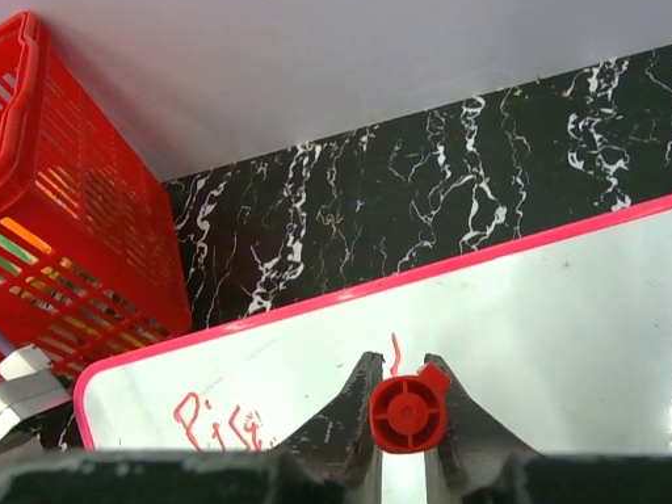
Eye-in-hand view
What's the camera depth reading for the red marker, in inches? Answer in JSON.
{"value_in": 3.8}

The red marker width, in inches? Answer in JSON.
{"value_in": 0.6}

